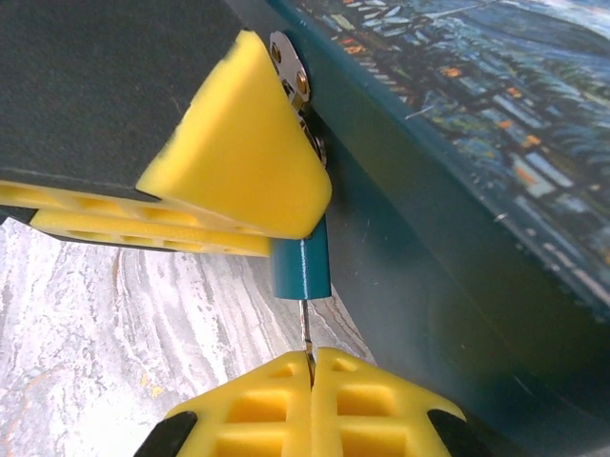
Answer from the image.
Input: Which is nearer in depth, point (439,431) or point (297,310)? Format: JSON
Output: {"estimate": "point (439,431)"}
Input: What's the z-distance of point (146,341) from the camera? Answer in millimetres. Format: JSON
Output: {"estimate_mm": 160}
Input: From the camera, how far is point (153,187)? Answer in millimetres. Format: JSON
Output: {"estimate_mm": 60}
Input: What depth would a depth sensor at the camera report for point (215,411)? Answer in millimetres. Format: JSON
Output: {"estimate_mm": 65}
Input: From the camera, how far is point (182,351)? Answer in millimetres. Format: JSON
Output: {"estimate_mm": 155}
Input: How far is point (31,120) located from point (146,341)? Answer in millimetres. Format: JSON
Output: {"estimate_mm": 129}
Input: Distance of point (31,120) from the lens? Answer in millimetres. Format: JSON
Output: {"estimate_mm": 53}
